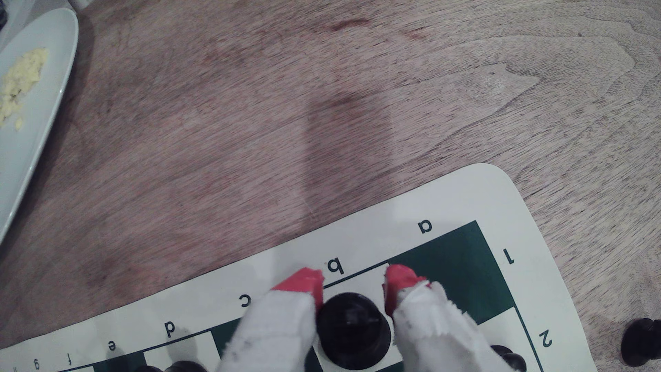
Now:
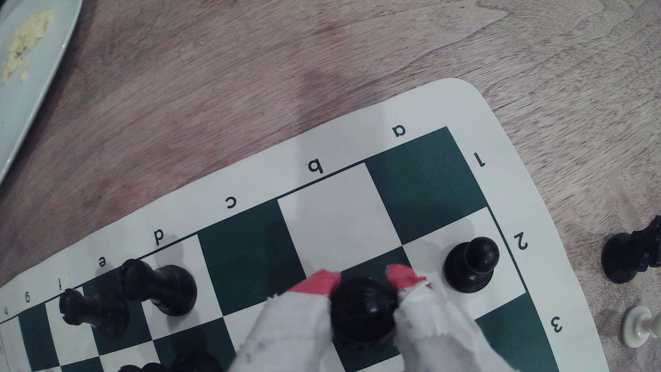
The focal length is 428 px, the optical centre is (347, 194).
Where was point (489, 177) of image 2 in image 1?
[518, 275]
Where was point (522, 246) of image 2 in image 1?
[546, 343]
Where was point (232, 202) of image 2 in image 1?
[247, 300]
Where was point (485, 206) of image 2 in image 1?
[513, 306]
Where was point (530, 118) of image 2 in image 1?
[562, 205]
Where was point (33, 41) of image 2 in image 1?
[28, 85]
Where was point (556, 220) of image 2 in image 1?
[581, 313]
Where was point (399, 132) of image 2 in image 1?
[425, 228]
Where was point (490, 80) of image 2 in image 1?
[521, 162]
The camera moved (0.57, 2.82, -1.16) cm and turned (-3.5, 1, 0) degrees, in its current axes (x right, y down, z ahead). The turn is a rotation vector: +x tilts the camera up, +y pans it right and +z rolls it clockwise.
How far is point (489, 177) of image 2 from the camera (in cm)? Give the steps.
In image 1: (518, 275)
Lens distortion: too large to triangulate
Estimated depth ≈ 16.1 cm
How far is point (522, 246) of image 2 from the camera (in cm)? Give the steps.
In image 1: (546, 343)
Lens distortion: too large to triangulate
Estimated depth ≈ 15.1 cm
